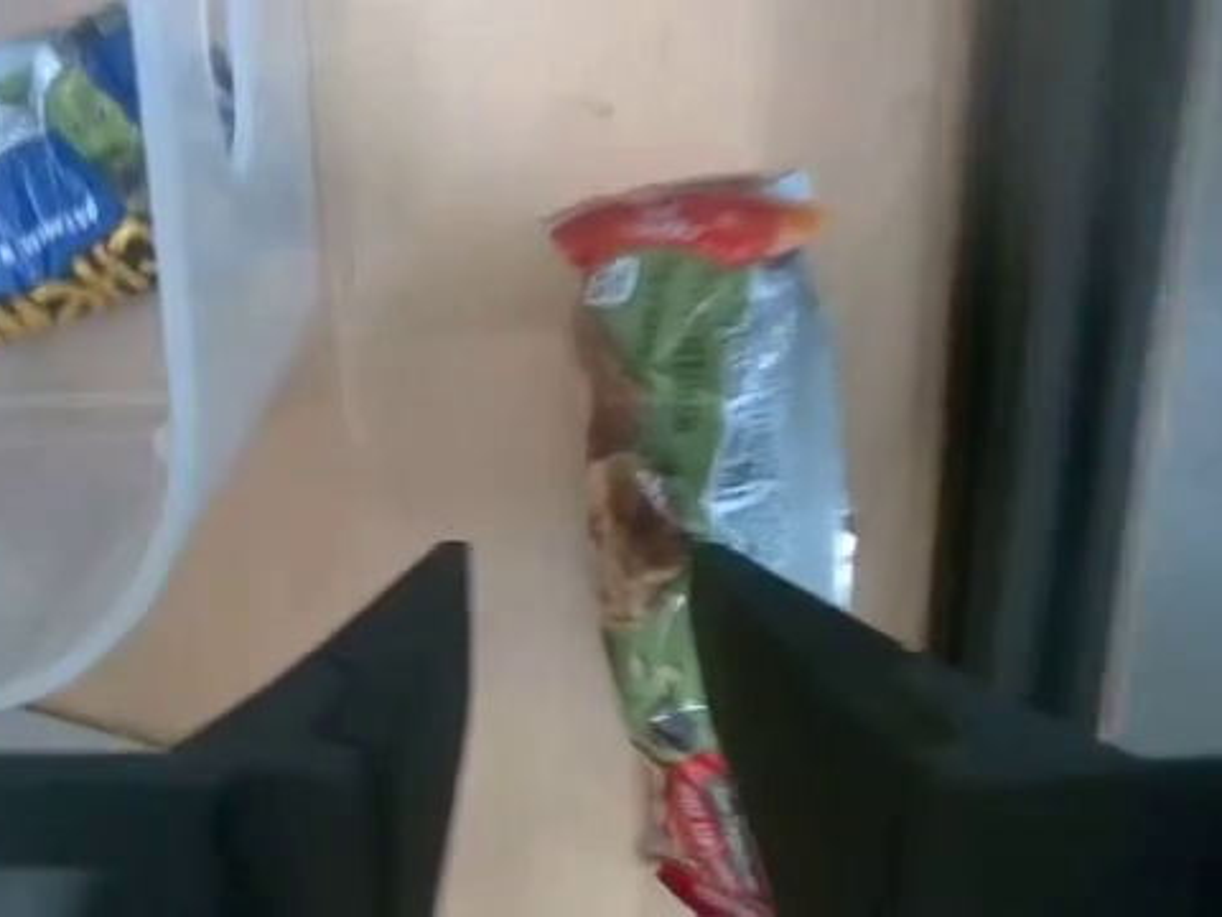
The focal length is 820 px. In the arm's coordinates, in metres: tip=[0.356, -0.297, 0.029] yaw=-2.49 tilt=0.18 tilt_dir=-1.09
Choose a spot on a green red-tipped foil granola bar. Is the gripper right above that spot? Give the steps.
Green red-tipped foil granola bar: at (693, 510)
Spot straight below the gripper: (553, 538)
Gap right in the picture ~ 0.017 m
Gap up in the picture ~ 0.009 m
Picture right, in the arm's axes = (cos(yaw), sin(yaw)) = (cos(-2.49), sin(-2.49)) = (-0.795, -0.606)
Picture up, in the arm's axes = (-sin(yaw), cos(yaw)) = (0.606, -0.795)
Move = gap right * picture right + gap up * picture up = 0.017 * (-0.795, -0.606) + 0.009 * (0.606, -0.795) = (-0.008, -0.017) m
New position = tip + move = (0.356, -0.297) + (-0.008, -0.017) = (0.348, -0.314) m
Distance to move = sqrt((-0.008)**2 + (-0.017)**2) = 0.019 m
Lined up (within 0.02 m)? 0.019 < 0.02, so yes
